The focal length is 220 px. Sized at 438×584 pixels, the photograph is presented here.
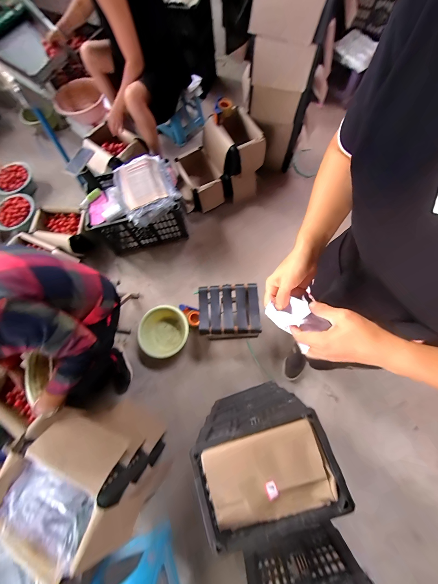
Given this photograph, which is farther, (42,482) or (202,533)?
(202,533)

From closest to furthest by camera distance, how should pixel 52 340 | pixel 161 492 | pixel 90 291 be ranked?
pixel 52 340
pixel 90 291
pixel 161 492

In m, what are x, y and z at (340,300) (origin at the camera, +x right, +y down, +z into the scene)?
(0.262, 0.019, 0.473)

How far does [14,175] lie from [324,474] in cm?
216.1

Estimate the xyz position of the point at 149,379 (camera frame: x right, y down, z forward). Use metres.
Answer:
(-0.381, 0.477, 1.197)

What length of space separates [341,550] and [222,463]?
0.505 meters

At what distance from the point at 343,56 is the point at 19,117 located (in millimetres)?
2331

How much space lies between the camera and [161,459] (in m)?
1.004

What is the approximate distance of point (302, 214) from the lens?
4.501 feet

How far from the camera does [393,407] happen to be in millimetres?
1025

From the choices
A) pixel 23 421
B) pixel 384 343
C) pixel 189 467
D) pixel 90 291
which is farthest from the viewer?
pixel 189 467

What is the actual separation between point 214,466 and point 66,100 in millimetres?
2401

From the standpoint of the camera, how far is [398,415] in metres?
1.061

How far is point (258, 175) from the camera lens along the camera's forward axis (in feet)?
4.598

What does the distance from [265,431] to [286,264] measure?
1.310 ft

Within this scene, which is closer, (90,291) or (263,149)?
(90,291)

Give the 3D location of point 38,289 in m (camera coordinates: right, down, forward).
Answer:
(-0.514, -0.006, 0.625)

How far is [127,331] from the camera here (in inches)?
49.20

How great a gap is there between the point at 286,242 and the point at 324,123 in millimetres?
821

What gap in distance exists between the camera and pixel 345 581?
1.777 feet

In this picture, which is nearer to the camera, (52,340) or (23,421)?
(52,340)

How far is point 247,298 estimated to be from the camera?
1038mm

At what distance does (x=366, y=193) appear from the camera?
0.872 feet
